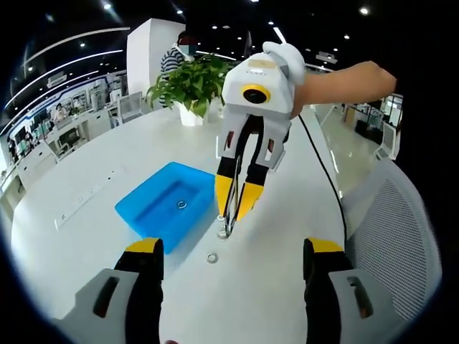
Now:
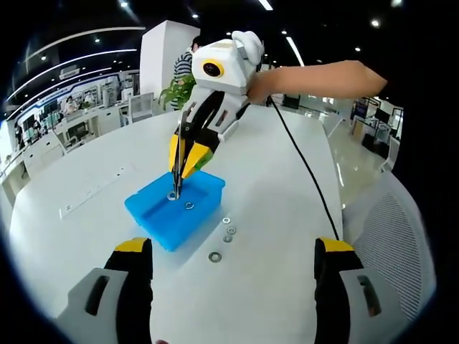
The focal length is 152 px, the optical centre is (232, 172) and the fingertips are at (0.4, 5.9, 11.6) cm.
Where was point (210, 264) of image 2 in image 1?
[207, 264]
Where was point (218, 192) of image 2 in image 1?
[210, 188]
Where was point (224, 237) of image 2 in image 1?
[220, 236]
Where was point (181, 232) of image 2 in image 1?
[176, 233]
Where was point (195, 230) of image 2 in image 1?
[190, 230]
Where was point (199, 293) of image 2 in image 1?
[198, 296]
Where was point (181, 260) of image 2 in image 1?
[177, 262]
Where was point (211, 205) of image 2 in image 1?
[205, 202]
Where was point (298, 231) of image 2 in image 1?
[295, 226]
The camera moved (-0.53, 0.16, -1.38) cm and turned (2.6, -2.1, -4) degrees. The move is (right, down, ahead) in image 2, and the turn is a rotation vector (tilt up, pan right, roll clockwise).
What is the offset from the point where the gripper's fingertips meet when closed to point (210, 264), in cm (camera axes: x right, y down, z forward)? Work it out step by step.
Match in image 1: (207, 264)
Lens distortion: too large to triangulate
Estimated depth ≈ 19.9 cm
Right of the camera ≈ -3.3 cm
Down from the camera ≈ 14.0 cm
Offset = (right, down, depth) - fingertips = (-3.3, 14.0, 19.9) - (0.4, 5.9, 11.6) = (-3.7, 8.1, 8.3) cm
Would the fingertips close on that exact spot? no
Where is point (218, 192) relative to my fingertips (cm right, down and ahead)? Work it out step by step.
Match in image 1: (210, 188)
Lens distortion: small
Corrected for the turn = (210, 188) rotated by (-2.6, 2.1, 4) degrees = (214, 194)
Disparity in x = 214 - 218 = -4 px, too small to triangulate
Estimated depth ≈ 28.2 cm
Right of the camera = (x - centre x) × depth / focal length = (218 - 232) × 28.2 / 152 = -2.6 cm
Down from the camera = (y - centre y) × depth / focal length = (192 - 172) × 28.2 / 152 = 3.7 cm
Offset = (right, down, depth) - fingertips = (-2.6, 3.7, 28.2) - (0.4, 5.9, 11.6) = (-3.0, -2.2, 16.6) cm
Would the fingertips close on that exact spot? no
